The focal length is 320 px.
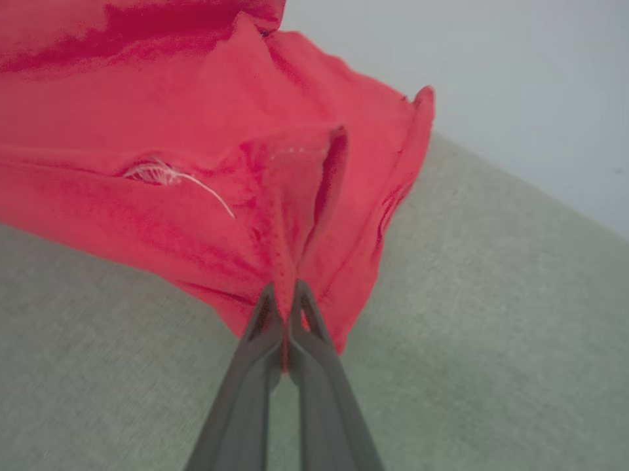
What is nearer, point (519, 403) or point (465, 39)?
point (519, 403)

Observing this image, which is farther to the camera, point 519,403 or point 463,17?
point 463,17

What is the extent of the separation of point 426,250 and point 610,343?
139 mm

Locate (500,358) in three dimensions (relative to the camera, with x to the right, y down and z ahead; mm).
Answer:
(110, 73, 201)

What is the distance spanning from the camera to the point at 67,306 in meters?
0.157

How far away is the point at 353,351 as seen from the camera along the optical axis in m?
0.181

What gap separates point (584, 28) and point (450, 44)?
4.36 inches

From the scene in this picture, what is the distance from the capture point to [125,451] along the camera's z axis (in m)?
0.138

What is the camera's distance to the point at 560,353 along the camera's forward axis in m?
0.215

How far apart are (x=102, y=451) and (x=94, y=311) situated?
6.7 centimetres

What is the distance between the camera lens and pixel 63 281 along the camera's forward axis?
16.2cm

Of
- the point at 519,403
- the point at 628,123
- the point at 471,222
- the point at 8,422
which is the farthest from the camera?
the point at 628,123

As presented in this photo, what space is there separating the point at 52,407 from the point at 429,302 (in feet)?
0.697

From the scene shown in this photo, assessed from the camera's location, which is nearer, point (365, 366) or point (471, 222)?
point (365, 366)

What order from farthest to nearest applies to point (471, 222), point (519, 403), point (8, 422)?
point (471, 222), point (519, 403), point (8, 422)

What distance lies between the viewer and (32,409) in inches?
5.35

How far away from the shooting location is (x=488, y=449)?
0.175 metres

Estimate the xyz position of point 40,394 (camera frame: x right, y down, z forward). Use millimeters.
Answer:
(-132, 78, 139)

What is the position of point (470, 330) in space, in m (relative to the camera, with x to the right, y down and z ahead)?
(0.095, 0.058, 0.206)

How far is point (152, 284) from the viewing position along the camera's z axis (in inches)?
6.77

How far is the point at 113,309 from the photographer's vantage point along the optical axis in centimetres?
16.2

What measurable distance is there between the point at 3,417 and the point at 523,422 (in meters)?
0.269

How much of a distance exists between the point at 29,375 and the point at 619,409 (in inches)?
13.29
